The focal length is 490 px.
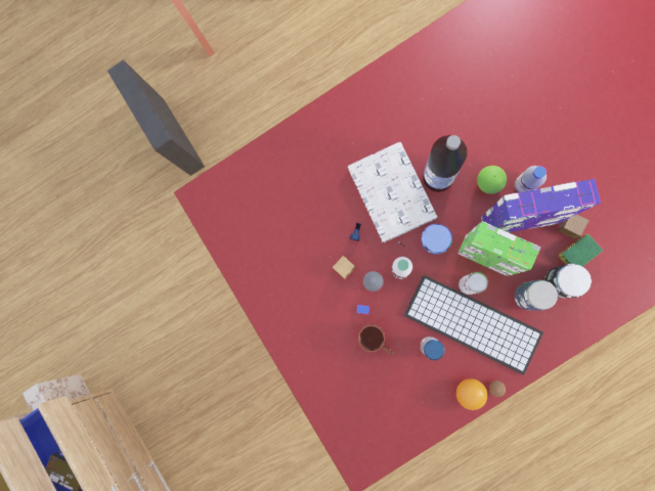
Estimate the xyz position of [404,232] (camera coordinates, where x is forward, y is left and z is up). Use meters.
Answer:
(1.420, -0.225, 0.037)

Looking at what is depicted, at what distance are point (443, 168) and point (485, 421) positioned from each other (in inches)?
49.66

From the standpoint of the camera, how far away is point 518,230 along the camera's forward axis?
1.379 m

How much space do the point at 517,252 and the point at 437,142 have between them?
32.6 cm

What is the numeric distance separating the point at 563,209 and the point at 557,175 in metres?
0.325

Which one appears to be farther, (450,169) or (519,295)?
(519,295)

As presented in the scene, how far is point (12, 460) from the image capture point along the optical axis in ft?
4.665

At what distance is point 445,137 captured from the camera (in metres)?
1.184

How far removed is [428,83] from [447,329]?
73.4 centimetres

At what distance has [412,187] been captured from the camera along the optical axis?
1405 millimetres

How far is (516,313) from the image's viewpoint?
1358 mm

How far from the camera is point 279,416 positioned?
208.3 centimetres

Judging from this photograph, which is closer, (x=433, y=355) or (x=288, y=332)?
(x=433, y=355)

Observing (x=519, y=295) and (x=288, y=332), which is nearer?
(x=519, y=295)

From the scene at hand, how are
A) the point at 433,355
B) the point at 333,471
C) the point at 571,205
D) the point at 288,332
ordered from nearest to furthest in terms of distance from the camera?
the point at 571,205 → the point at 433,355 → the point at 288,332 → the point at 333,471

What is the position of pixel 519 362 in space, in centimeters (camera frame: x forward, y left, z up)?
(132.7, -52.2, -31.9)

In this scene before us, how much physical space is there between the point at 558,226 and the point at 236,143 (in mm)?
1456

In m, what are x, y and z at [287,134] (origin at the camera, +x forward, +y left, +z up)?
(1.500, 0.124, 0.342)

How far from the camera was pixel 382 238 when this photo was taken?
139.5 cm

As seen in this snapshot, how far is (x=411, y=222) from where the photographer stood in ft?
4.568

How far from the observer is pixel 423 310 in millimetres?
1370

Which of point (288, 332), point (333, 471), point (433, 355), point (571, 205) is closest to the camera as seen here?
point (571, 205)

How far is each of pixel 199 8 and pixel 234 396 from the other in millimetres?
1844
